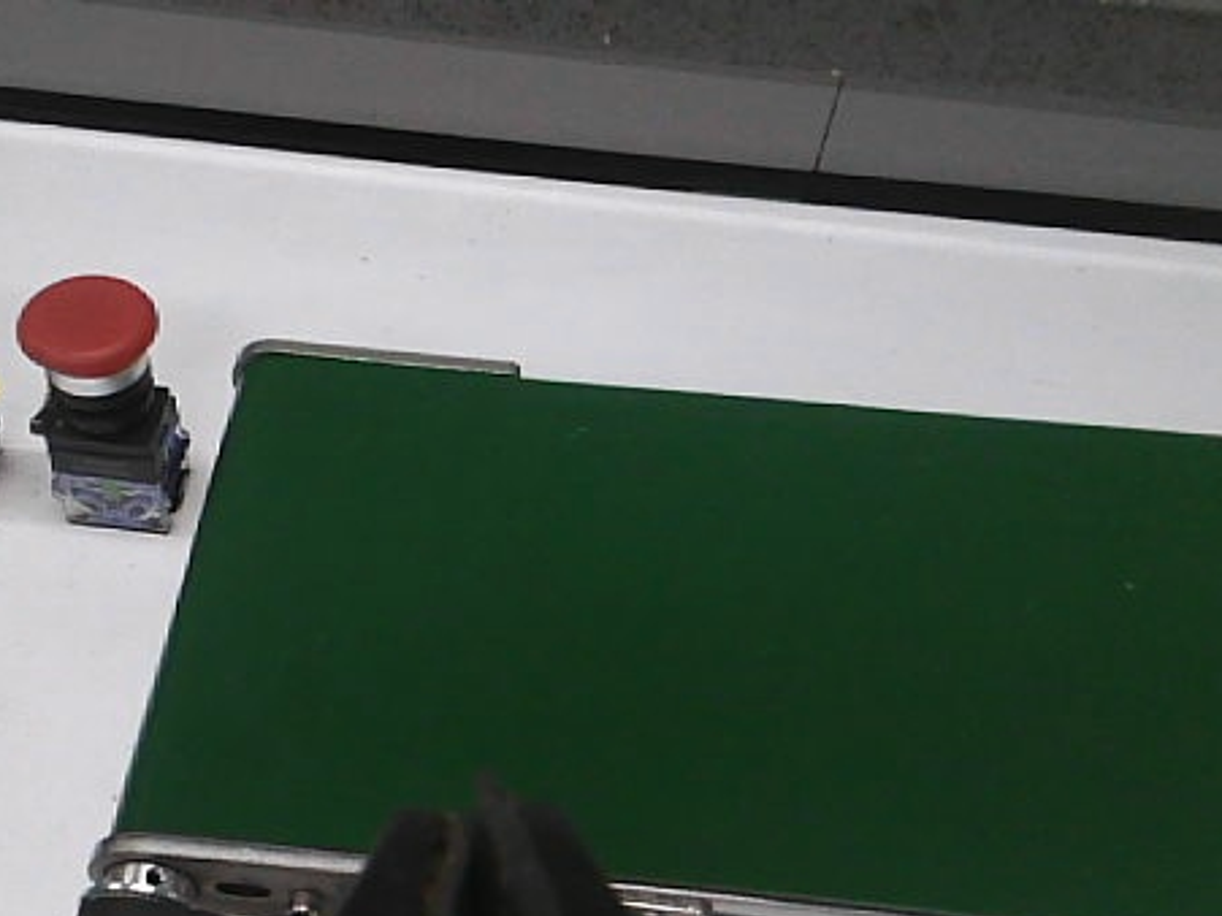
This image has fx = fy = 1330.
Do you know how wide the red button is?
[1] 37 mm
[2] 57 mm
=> 1
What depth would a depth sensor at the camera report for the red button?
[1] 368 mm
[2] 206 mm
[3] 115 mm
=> 1
